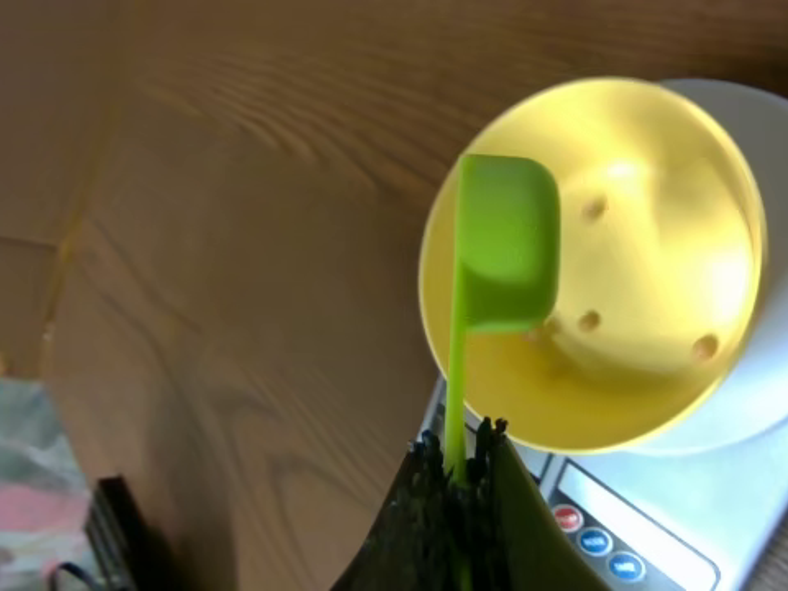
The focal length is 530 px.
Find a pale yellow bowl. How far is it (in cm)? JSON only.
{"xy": [590, 383], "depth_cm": 19.6}
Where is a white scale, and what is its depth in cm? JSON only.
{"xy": [670, 508], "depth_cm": 19.7}
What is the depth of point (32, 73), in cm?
65.7
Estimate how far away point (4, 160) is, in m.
0.673
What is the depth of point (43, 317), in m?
0.780
